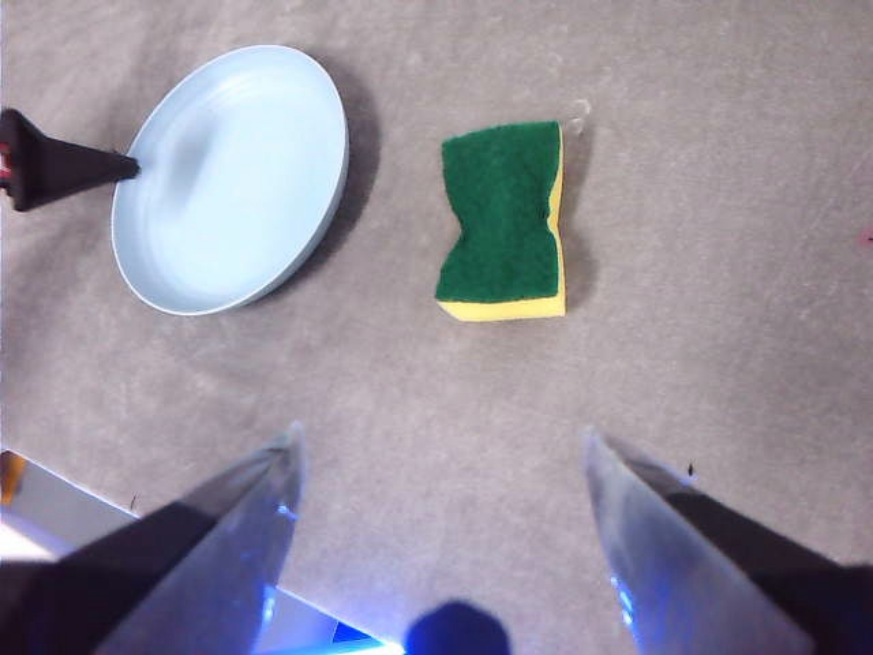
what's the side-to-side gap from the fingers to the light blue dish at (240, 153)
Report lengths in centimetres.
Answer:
Left by 15 cm.
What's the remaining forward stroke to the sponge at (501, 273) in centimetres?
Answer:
19 cm.
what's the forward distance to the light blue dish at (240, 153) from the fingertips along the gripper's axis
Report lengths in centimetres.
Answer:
35 cm.
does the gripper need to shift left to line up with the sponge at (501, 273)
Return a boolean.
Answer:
False
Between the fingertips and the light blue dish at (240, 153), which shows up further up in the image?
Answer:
The light blue dish at (240, 153).
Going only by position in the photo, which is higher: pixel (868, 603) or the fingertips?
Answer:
The fingertips.
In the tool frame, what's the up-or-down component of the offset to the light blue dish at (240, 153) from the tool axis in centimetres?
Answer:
Up by 3 cm.
